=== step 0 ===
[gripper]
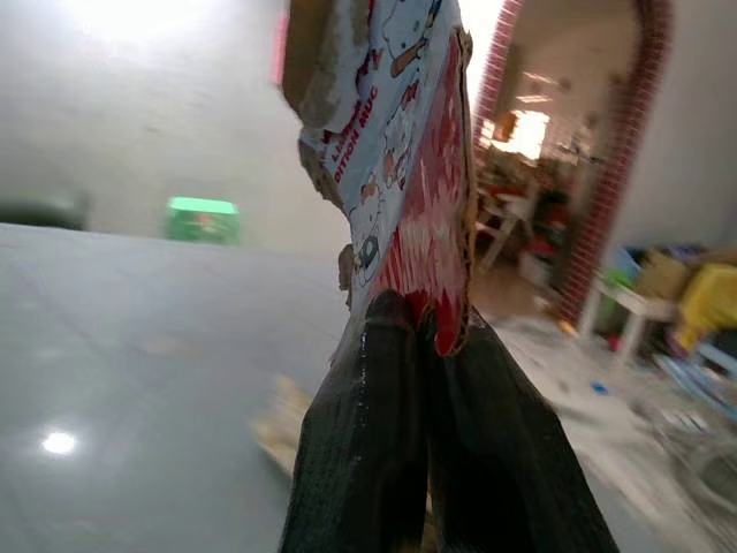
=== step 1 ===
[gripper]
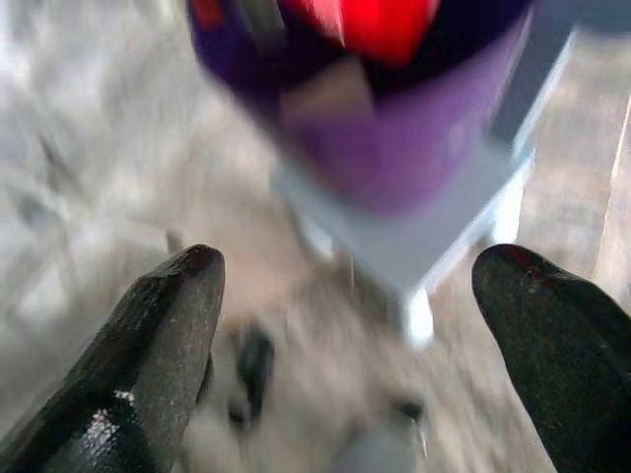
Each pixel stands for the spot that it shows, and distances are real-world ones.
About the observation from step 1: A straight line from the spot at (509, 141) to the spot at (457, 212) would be 11.0 centimetres long.
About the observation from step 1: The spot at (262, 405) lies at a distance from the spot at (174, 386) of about 75.4 centimetres.
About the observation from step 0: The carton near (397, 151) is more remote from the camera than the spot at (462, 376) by 6.1 centimetres.
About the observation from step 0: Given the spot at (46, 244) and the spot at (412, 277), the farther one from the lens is the spot at (46, 244).
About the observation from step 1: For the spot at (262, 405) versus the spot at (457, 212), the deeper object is the spot at (262, 405).
